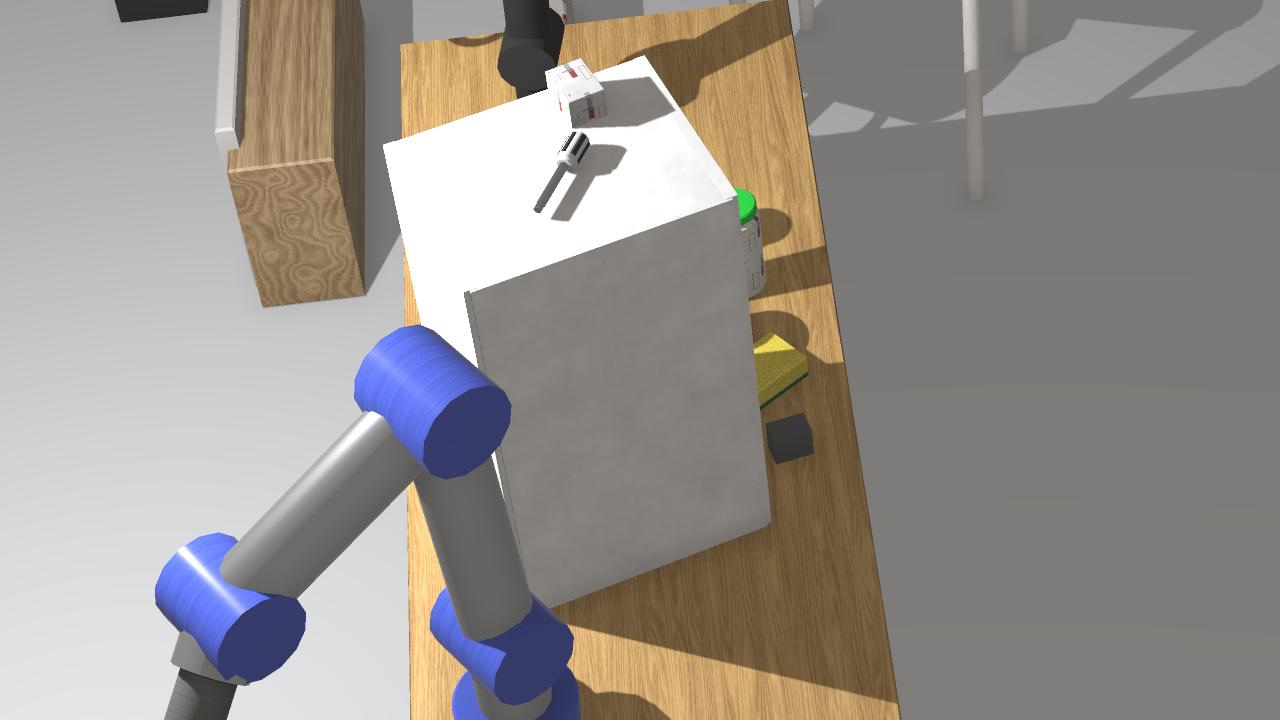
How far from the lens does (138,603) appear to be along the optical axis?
4.540 meters

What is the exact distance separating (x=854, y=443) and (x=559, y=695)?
1.691 feet

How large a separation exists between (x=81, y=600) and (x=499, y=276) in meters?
1.657

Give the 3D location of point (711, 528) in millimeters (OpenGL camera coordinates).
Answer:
(83, -196, -3504)

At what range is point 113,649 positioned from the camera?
4482 millimetres

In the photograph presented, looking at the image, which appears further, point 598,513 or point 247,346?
point 247,346

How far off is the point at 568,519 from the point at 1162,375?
1549mm

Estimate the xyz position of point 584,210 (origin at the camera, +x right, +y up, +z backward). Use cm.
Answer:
(-5.8, 15.8, -317.9)

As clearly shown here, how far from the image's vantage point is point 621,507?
341.9 centimetres

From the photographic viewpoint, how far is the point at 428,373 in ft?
9.670

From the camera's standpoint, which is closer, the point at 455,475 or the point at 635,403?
the point at 455,475

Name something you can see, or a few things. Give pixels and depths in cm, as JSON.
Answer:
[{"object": "block", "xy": [789, 438], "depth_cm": 358.2}]

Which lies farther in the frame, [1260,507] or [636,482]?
[1260,507]

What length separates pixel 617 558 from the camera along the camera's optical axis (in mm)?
3474

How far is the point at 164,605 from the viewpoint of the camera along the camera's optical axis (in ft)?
10.141

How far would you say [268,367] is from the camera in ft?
15.960

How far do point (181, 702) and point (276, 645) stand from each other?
4.38 inches

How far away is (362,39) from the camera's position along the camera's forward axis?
538.0cm
